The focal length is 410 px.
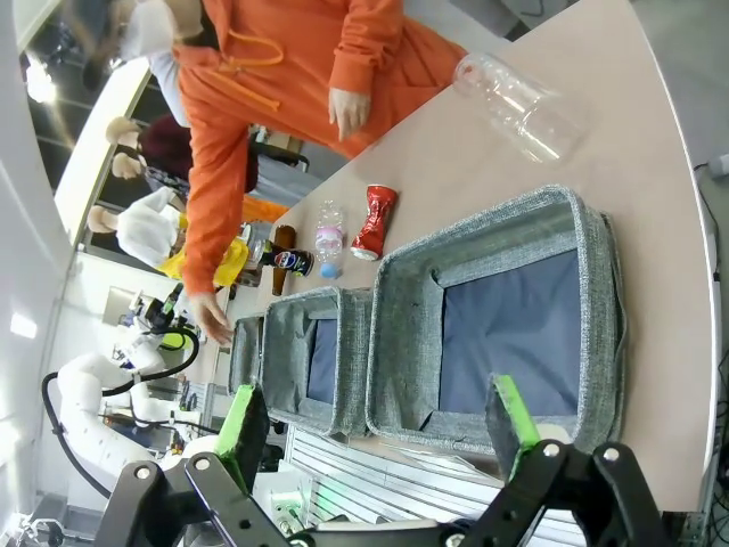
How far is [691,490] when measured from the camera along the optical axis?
0.717 feet

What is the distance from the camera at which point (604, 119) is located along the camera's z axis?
0.374m

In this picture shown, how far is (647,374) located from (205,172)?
0.894 m

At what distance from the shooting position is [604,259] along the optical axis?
296 millimetres

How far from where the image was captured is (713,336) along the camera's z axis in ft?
0.795

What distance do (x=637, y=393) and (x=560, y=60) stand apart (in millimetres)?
411

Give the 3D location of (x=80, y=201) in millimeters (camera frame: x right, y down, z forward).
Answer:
(-3374, -956, 4015)

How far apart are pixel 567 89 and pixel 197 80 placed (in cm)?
70.7

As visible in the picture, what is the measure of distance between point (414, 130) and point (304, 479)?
89.1 cm

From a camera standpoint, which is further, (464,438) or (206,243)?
(206,243)

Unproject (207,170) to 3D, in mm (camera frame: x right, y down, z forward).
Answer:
(-355, -252, 864)

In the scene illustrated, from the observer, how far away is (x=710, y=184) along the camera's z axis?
0.935 m

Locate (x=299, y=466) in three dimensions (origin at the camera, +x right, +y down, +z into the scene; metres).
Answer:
(-0.185, 0.517, 1.067)

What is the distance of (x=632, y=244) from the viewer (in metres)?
0.327

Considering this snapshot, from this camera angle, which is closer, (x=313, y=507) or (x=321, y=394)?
(x=321, y=394)

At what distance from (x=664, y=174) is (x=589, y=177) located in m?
0.089

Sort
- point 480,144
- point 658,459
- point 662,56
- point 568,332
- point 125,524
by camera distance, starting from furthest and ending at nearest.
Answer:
1. point 662,56
2. point 480,144
3. point 568,332
4. point 658,459
5. point 125,524

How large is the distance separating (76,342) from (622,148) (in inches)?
214.06

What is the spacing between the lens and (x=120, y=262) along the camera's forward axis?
15.450 ft

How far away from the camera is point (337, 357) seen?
0.564m

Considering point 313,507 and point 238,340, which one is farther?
point 238,340

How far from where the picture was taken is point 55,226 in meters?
3.637

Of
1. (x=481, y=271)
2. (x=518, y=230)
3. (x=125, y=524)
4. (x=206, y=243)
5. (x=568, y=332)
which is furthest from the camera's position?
(x=206, y=243)
